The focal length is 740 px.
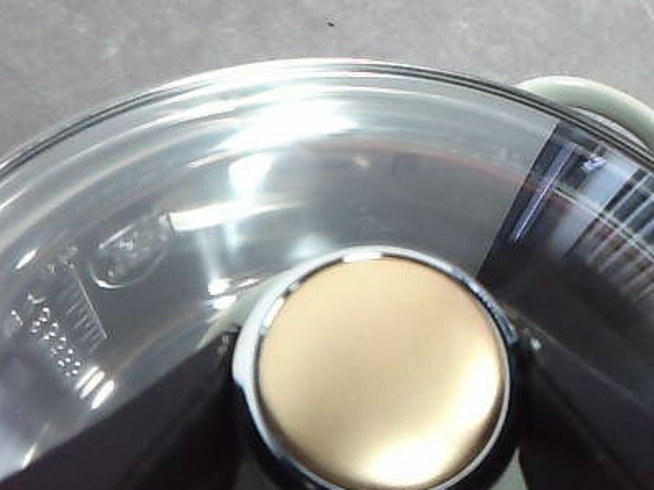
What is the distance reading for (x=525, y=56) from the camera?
0.426m

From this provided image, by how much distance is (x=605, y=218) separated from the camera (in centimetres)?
21.8

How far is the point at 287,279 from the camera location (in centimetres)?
11.7

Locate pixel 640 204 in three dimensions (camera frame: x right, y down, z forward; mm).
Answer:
(92, -12, 213)

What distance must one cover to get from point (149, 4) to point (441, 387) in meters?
0.388

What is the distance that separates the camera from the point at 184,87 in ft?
0.724

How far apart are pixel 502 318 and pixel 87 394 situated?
0.146 meters

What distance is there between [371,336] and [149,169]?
0.411ft

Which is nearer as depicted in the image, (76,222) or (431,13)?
(76,222)

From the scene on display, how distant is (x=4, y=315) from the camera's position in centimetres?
19.6

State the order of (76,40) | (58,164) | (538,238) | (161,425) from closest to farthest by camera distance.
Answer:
(161,425), (58,164), (538,238), (76,40)

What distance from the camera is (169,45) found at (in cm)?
42.0

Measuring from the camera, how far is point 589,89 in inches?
9.99

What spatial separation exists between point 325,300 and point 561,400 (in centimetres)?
3.7

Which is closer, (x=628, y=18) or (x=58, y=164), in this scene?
(x=58, y=164)

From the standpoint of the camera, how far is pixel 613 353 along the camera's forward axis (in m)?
0.224

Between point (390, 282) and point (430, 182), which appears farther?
point (430, 182)

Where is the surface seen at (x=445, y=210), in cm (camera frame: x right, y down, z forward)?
(3.8, -1.1, 23.8)

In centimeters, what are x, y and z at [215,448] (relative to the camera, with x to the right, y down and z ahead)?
(-1.7, 3.0, 11.6)

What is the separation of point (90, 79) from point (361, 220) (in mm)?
226

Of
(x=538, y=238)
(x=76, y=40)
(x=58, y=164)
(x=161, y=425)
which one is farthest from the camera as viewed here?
(x=76, y=40)

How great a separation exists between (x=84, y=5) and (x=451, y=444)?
40.3 centimetres

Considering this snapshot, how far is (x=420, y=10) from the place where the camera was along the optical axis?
1.459ft
